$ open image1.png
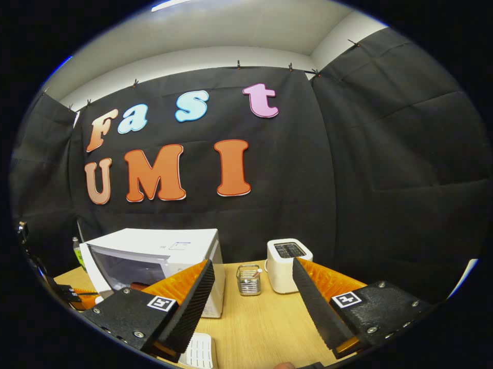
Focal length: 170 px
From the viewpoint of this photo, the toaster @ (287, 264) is 38.2cm away.
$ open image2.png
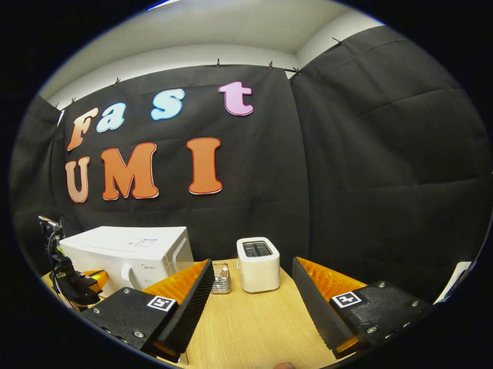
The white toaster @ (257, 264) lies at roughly 39.3cm from the camera.
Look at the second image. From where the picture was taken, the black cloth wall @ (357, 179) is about 58.1cm away.
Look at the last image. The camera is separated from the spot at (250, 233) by 74.7cm.
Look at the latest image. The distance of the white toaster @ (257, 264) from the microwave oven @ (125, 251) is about 33.9cm.
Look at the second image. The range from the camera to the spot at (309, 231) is 80.8cm.
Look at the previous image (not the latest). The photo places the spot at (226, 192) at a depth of 72.7cm.
